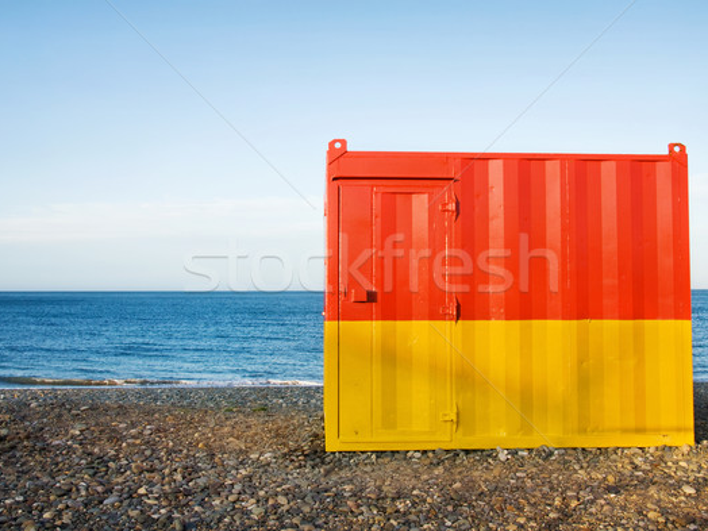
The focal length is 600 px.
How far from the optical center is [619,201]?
6319mm

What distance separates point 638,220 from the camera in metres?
6.32

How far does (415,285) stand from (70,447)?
4.01 metres

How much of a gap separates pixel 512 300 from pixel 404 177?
1.71 metres

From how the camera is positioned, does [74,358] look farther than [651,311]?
Yes

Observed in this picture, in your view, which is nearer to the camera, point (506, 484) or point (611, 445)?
point (506, 484)

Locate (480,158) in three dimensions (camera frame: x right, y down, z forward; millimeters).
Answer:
(1334, -1126, 6274)

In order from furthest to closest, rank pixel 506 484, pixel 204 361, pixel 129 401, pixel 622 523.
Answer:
1. pixel 204 361
2. pixel 129 401
3. pixel 506 484
4. pixel 622 523

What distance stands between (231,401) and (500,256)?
18.0 feet

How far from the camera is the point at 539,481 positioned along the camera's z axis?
5250mm

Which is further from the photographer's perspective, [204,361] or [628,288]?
[204,361]

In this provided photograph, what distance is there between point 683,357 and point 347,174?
4.04 m

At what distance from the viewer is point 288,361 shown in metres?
23.6

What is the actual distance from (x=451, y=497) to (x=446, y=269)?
7.50 ft

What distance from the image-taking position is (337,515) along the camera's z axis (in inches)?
178

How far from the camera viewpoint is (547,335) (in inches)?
244

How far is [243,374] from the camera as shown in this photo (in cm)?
1979

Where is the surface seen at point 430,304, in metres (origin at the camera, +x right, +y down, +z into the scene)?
(0.79, 0.41, 6.18)

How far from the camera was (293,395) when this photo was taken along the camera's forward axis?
413 inches

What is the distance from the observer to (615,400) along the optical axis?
6216mm

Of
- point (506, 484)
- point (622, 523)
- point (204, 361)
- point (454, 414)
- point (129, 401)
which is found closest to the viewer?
point (622, 523)

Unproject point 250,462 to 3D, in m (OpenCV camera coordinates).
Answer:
(-1.02, 1.96, 5.97)

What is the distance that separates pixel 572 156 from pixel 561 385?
2430 mm
